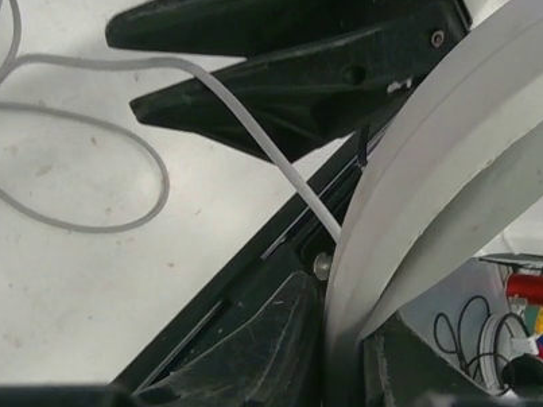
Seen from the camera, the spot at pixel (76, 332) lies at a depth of 43.9 cm.
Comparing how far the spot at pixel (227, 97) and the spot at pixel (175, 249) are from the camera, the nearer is the spot at pixel (227, 97).
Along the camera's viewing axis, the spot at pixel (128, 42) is 22.3 cm out.
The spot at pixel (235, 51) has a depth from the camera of 25.8 cm.
